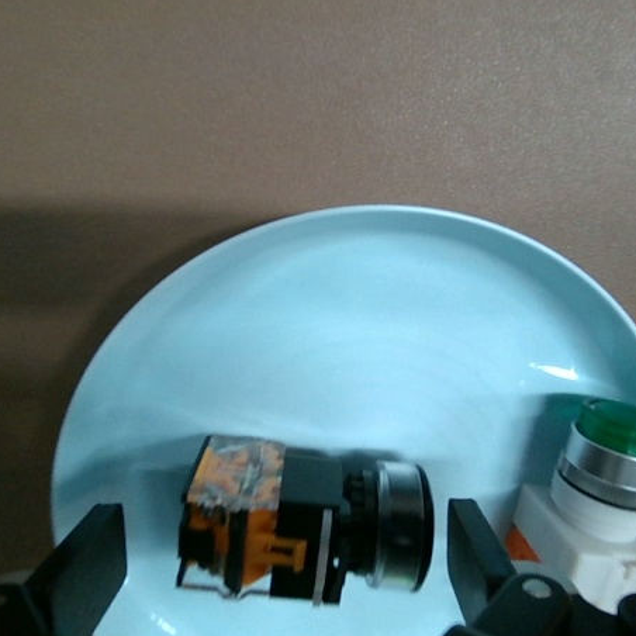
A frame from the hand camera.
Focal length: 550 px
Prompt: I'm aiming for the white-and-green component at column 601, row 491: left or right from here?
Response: Right.

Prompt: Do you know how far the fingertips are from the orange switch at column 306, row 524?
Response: About 2.6 centimetres.

